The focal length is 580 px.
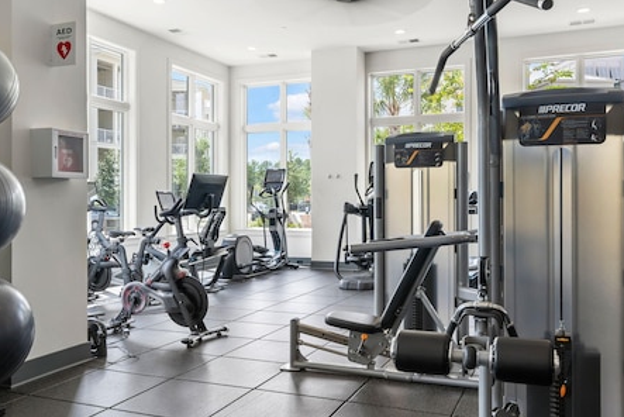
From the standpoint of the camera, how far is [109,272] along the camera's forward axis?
21.8 ft

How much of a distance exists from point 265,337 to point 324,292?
8.33ft

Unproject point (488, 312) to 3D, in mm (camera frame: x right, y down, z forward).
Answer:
(610, 359, 2016)

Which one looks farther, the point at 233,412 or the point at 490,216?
the point at 233,412

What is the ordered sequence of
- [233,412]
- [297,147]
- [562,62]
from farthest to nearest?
[297,147]
[562,62]
[233,412]

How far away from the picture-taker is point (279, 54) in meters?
10.3

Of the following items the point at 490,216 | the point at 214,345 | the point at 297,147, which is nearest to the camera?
the point at 490,216

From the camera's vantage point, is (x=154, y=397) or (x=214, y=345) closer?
(x=154, y=397)

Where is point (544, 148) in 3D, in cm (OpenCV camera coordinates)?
(102, -26, 258)

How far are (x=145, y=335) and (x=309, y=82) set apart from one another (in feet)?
23.0

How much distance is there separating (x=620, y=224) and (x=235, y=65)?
30.9 feet

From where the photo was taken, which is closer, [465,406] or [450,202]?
[465,406]

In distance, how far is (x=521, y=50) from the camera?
362 inches

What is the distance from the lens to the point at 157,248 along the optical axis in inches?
295

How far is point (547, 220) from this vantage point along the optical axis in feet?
8.49

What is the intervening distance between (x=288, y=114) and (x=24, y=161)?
7.66m

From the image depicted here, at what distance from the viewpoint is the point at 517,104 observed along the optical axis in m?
2.56

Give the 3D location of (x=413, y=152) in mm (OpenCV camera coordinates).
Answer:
(740, -404, 4274)

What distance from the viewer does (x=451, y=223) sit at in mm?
4277

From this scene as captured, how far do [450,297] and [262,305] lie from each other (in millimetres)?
2675

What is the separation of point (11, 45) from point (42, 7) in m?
0.39

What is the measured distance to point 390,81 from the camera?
10328 mm

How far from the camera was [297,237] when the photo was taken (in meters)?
10.8
